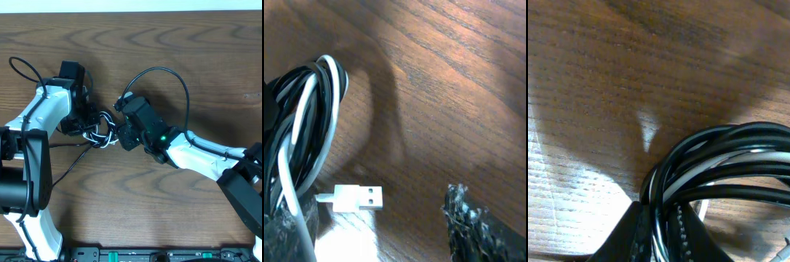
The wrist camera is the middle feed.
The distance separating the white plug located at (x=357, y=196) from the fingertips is 3.1 cm.
